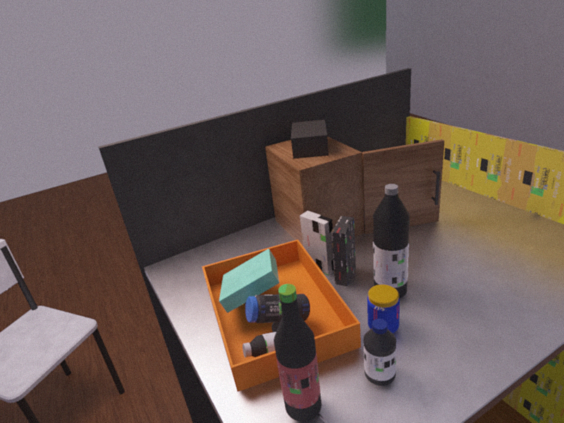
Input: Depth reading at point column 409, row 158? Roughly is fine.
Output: 127 centimeters.
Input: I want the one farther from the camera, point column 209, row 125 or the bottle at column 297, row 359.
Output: Point column 209, row 125.
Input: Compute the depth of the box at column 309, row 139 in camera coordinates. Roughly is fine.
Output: 124 centimeters.
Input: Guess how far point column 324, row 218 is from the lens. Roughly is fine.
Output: 115 centimeters.
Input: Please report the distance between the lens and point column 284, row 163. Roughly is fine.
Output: 128 centimeters.
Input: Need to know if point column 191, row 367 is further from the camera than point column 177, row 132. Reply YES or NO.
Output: YES.
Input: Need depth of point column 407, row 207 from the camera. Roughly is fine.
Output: 135 centimeters.
